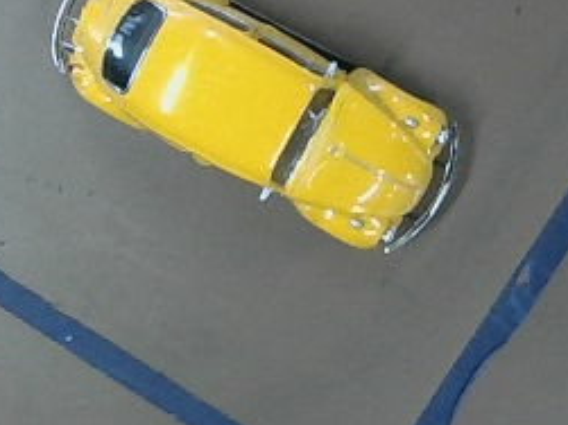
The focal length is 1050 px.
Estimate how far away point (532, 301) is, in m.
0.322
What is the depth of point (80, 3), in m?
0.330
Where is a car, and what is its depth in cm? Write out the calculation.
Pixel: (256, 102)
Opposite edges: (216, 169), (289, 34)
Size in pixels = √((289 − 216)² + (169 − 34)²) = 153 px
Actual size ≈ 4.5 cm
Distance = focal length × actual size ÷ size in pixels = 1050 × 4.5 ÷ 153 = 30.9 cm
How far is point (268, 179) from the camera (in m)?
0.294
